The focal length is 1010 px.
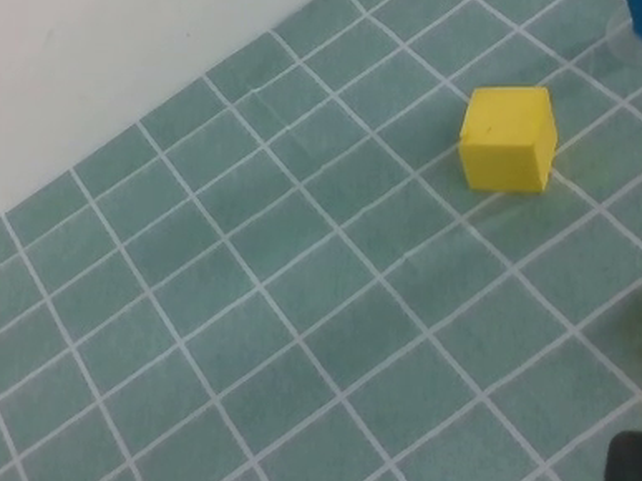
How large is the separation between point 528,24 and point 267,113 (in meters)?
0.15

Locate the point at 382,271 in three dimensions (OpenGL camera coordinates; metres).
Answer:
(0.030, -0.015, -0.493)

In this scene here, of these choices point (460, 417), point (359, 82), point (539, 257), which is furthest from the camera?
point (359, 82)

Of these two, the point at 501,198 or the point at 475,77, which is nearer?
the point at 501,198

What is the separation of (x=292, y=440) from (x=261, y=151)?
184mm

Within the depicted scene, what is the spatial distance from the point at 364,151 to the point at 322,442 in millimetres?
170

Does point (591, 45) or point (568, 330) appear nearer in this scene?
point (568, 330)

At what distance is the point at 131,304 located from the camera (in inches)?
21.02

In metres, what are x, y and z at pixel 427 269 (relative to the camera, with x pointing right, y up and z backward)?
(0.051, -0.014, -0.485)

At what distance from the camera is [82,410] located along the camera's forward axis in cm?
50.2

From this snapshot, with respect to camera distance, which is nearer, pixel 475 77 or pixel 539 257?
pixel 539 257

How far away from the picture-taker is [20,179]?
1.987ft

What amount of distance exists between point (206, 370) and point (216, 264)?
0.211 feet

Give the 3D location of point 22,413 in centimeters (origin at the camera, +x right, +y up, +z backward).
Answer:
(-15.2, -8.9, -51.3)

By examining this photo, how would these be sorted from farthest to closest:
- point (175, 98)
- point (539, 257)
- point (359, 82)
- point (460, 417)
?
point (175, 98)
point (359, 82)
point (539, 257)
point (460, 417)

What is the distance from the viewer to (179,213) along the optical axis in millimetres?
563

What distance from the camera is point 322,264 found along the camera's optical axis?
0.51m

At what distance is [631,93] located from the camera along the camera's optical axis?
508 millimetres

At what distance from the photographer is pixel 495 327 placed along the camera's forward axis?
1.489 ft

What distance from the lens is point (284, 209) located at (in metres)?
0.54

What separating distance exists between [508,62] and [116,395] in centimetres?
27.1

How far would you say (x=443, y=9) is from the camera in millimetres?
591

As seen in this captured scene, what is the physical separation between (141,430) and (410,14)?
0.946 ft
